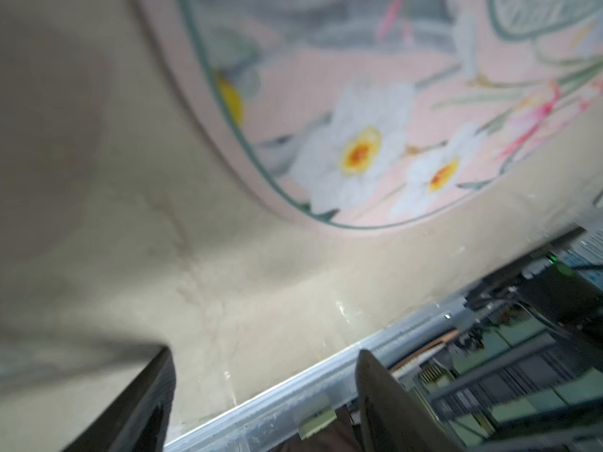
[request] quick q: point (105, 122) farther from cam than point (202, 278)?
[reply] No.
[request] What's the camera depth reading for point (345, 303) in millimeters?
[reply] About 143 mm.
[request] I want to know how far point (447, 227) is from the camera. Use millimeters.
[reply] About 130 mm.
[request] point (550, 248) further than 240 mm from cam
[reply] Yes.
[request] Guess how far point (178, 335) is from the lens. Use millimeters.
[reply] About 84 mm.
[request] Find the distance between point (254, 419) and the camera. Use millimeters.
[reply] About 262 mm.
